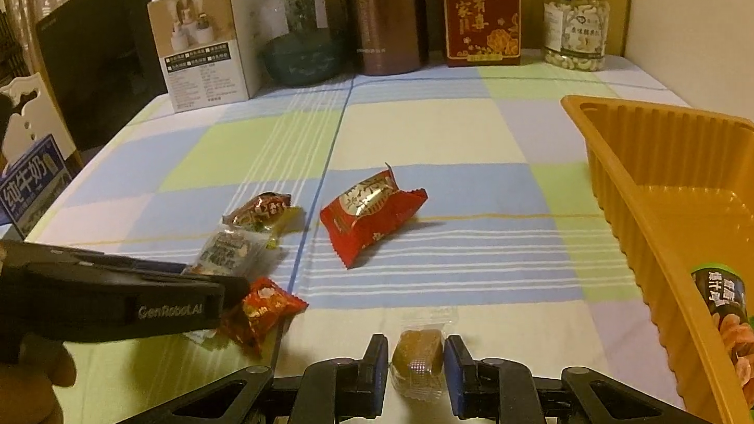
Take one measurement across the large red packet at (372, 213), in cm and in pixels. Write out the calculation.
Actual span ~ 3.9 cm
Endpoints: (352, 187), (390, 235)
Span in the image = sqrt((390 - 352)**2 + (235 - 187)**2) = 61 px
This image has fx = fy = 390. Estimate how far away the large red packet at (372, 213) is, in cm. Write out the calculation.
Distance from the camera = focal length * actual span / span in the image = 390 * 3.9 / 61 = 24.9 cm
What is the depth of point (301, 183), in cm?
31.9
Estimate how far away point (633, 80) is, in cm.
46.8
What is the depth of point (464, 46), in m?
0.479
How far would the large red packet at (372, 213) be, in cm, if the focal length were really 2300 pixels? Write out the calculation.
Distance from the camera = focal length * actual span / span in the image = 2300 * 3.9 / 61 = 147.0 cm
